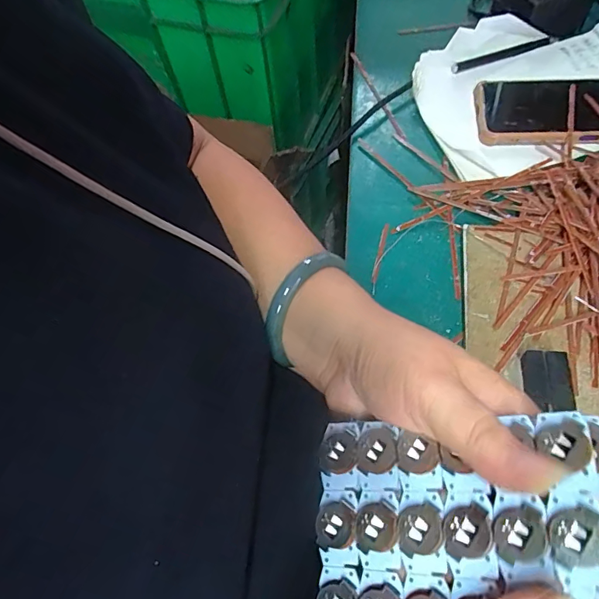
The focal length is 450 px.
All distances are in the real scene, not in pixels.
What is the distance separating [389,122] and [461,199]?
4.89 inches

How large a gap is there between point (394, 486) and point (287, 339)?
0.340ft

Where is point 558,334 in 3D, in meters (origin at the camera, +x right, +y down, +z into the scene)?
(0.181, 0.025, 0.301)

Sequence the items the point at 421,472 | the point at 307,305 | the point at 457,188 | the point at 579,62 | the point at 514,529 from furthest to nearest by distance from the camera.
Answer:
the point at 579,62, the point at 457,188, the point at 307,305, the point at 421,472, the point at 514,529

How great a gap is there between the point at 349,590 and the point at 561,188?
33.3cm

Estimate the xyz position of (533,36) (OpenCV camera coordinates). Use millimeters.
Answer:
(246, -273, 474)

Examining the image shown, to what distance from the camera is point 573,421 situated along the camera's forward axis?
6.17 inches

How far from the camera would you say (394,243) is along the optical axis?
37.0 cm

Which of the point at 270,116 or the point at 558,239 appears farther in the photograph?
the point at 270,116

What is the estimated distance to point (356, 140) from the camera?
17.21 inches

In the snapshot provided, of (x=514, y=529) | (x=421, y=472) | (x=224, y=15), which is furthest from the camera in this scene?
(x=224, y=15)

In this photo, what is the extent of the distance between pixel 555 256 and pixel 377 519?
257 millimetres

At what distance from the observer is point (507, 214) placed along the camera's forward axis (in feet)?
1.187

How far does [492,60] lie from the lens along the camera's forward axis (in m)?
0.471

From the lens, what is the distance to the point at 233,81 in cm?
76.7

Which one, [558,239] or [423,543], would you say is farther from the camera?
[558,239]

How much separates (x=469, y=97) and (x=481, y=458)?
42.0 centimetres

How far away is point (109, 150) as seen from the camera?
0.608 ft

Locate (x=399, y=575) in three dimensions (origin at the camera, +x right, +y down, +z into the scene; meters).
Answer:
(0.039, 0.108, 0.165)

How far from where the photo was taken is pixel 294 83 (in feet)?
2.850

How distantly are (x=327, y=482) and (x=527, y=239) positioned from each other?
0.260m

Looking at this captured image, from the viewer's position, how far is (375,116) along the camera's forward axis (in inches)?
17.99

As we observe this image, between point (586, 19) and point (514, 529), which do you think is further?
point (586, 19)
